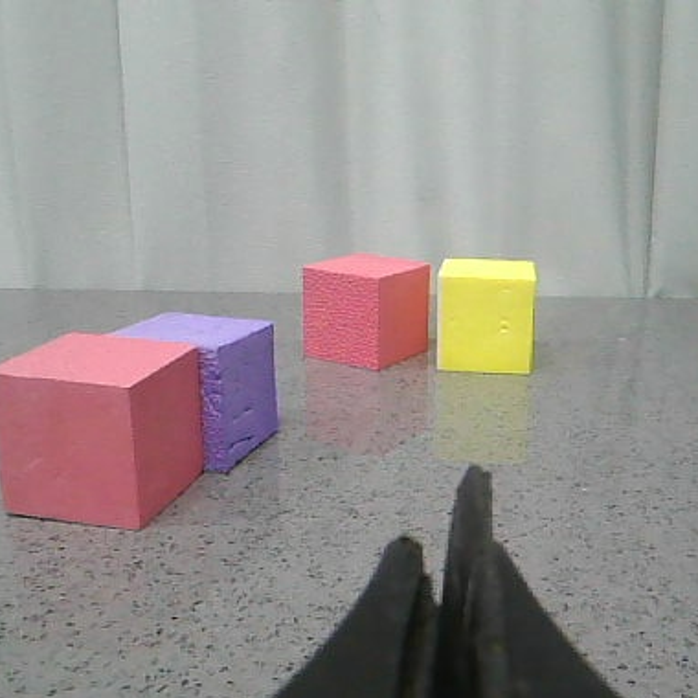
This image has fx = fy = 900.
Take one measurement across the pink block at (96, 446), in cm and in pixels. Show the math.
Real size ≈ 8.4 cm
Opposite edges: (90, 336), (101, 525)
Size in the image = √((101 − 90)² + (525 − 336)²) = 189 px
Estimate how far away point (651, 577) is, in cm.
33.3
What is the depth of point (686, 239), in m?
0.784
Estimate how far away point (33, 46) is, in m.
0.705
